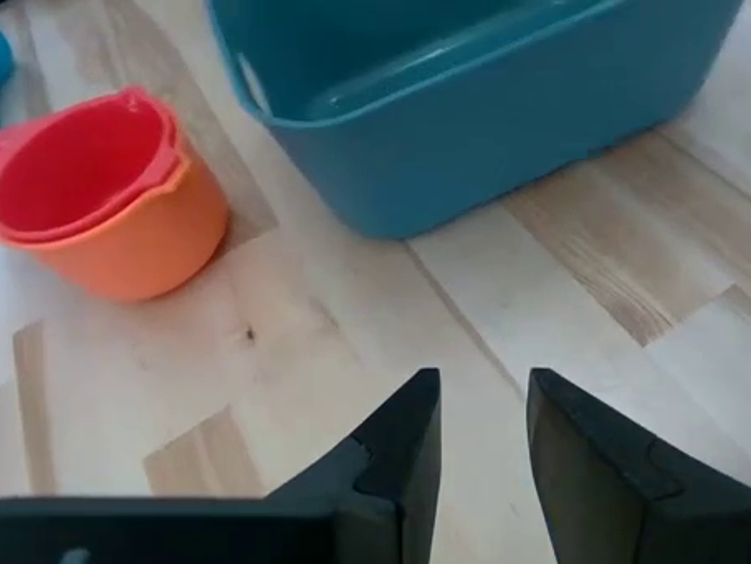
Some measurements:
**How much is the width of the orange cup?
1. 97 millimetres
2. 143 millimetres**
1

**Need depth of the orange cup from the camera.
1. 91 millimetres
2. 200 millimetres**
2

